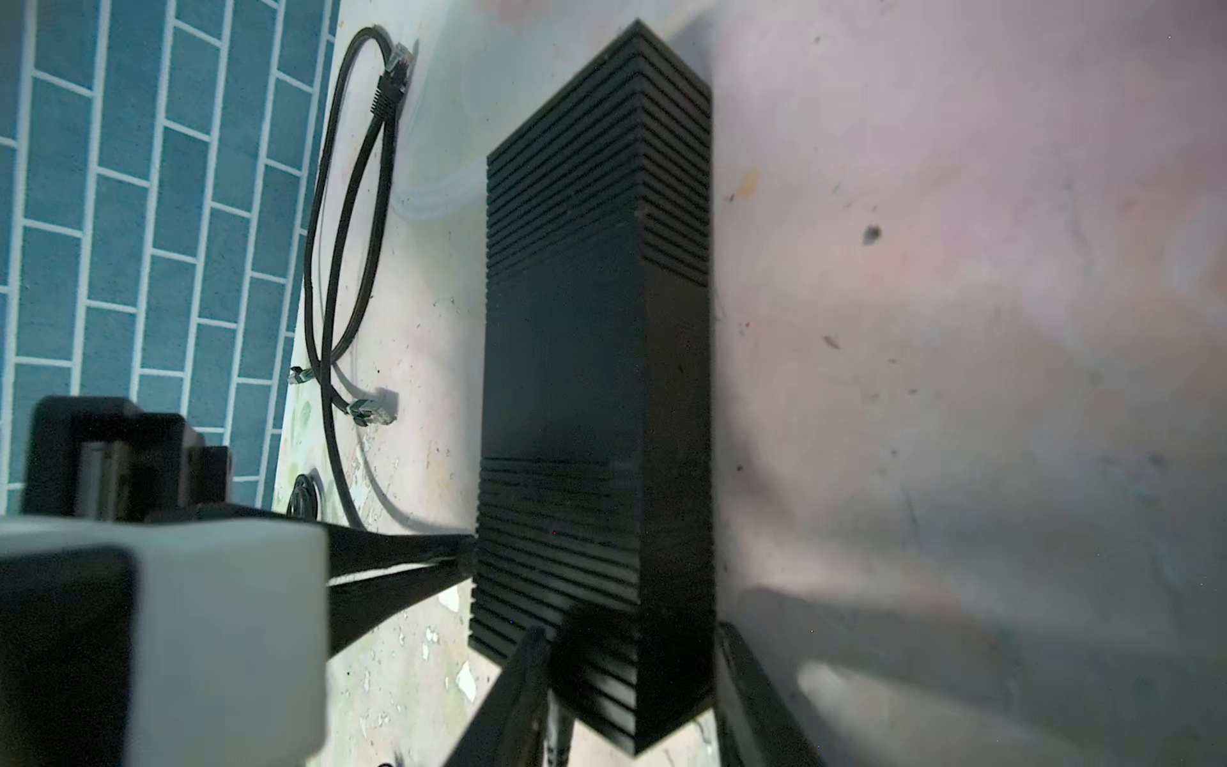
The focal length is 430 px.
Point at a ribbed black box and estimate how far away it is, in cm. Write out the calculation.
Pixel: (594, 502)
Opposite edges: (588, 724), (613, 42)
Span in the image = sqrt((613 - 588)^2 + (724 - 42)^2) = 682 px
Actual span: about 14.3 cm
Distance from the camera = focal length * actual span / span in the image = 430 * 14.3 / 682 = 9.0 cm
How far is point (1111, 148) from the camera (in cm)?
6.2
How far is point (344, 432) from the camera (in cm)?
33.2
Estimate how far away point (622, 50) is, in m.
0.10
